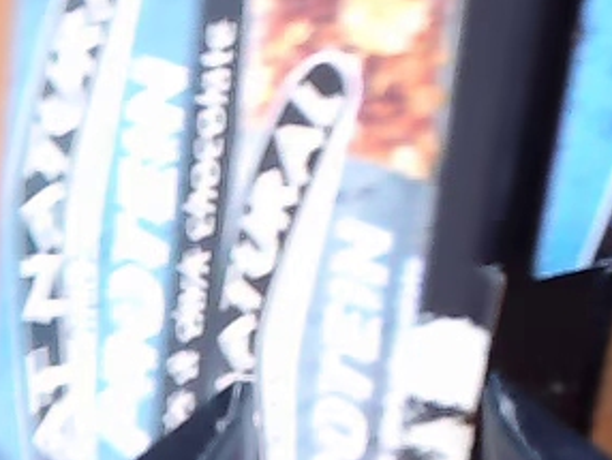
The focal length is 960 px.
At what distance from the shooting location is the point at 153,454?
0.109m

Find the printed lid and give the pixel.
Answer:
[103,144]

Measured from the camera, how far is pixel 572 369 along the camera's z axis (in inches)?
5.78

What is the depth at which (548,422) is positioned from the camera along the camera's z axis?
0.375 feet

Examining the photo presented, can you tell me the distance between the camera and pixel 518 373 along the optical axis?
0.138 m
